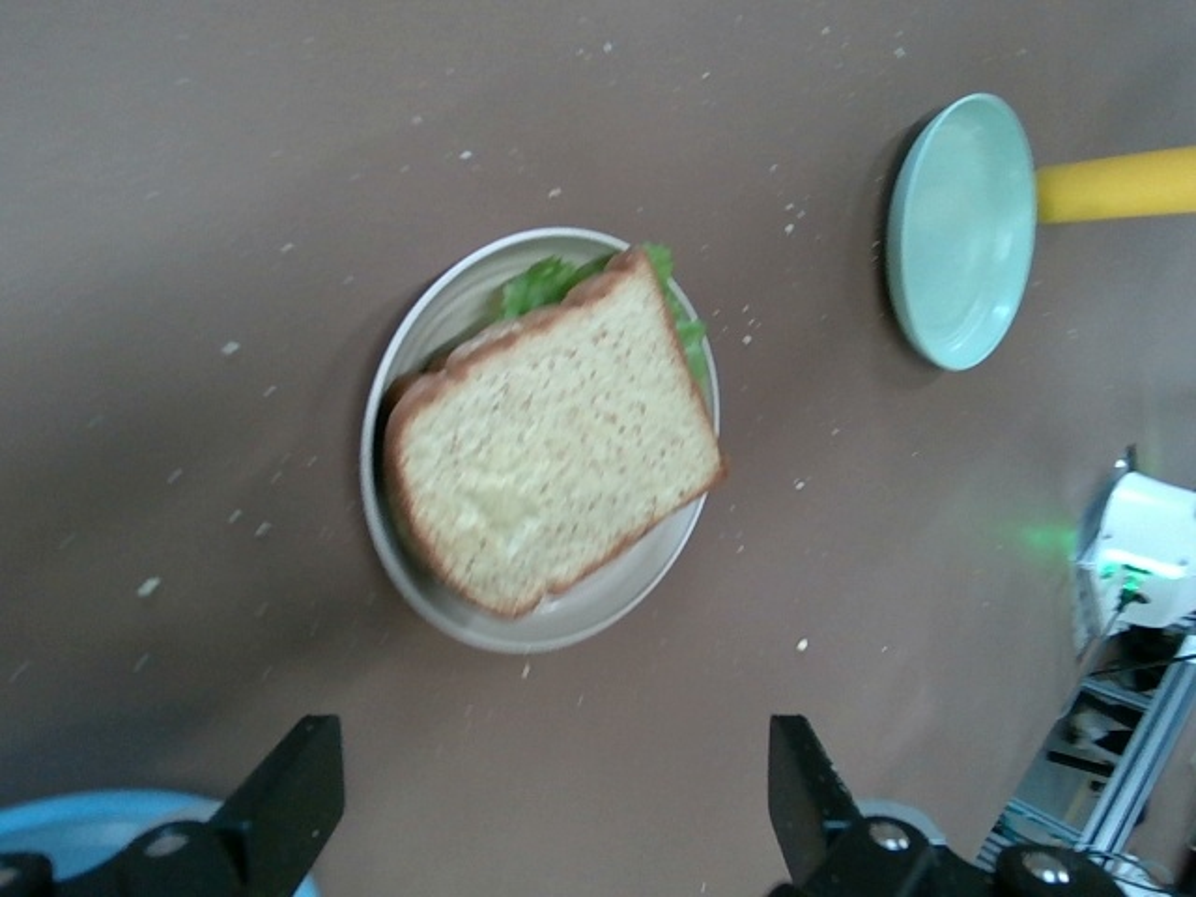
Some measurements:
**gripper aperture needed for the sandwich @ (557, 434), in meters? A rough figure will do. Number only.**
0.11

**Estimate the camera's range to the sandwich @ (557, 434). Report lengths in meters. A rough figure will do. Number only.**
0.29

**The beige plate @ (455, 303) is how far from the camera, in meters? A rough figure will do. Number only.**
0.31

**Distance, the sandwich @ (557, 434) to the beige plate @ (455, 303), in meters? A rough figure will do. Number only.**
0.07

